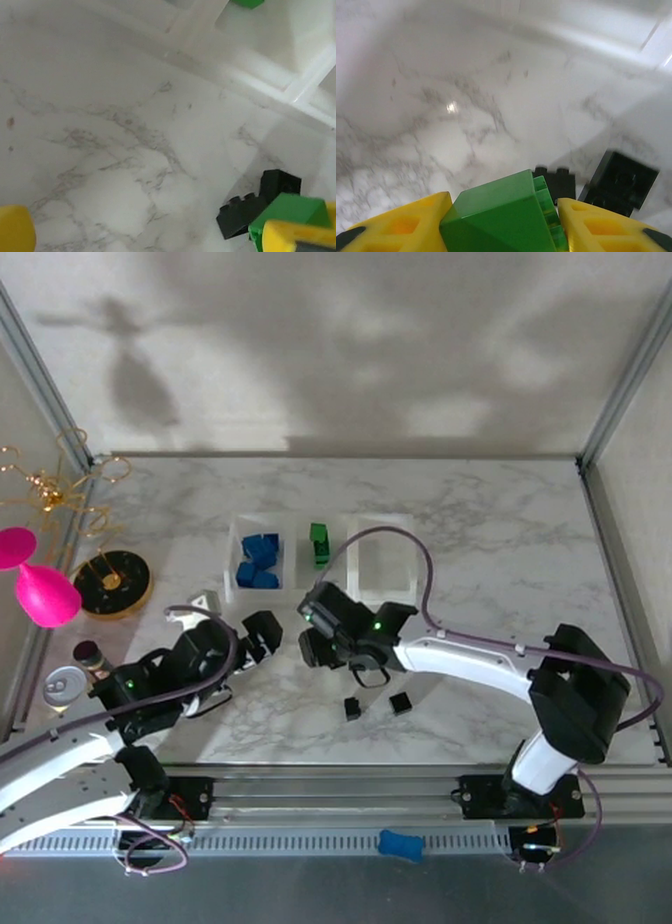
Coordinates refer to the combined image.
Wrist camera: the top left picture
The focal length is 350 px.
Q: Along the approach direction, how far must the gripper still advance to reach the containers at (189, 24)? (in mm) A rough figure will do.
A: About 185 millimetres.
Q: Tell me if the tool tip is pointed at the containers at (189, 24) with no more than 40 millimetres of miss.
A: Yes.
